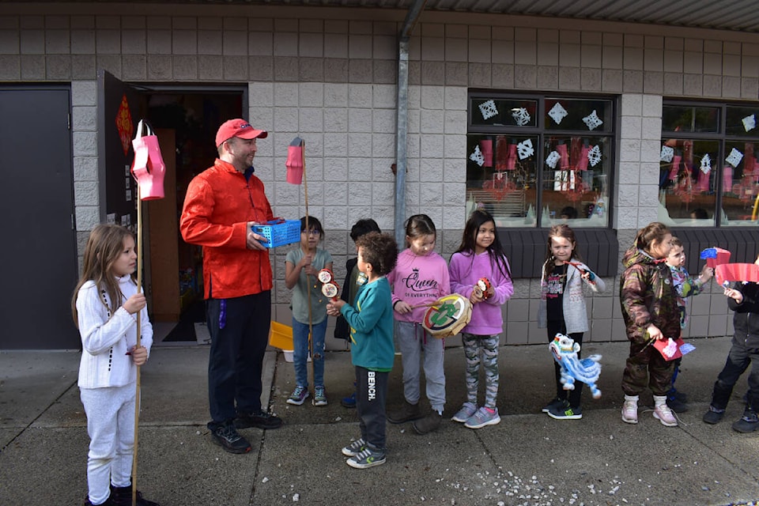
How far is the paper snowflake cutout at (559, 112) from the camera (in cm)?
641.4
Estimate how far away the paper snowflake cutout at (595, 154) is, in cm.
657.0
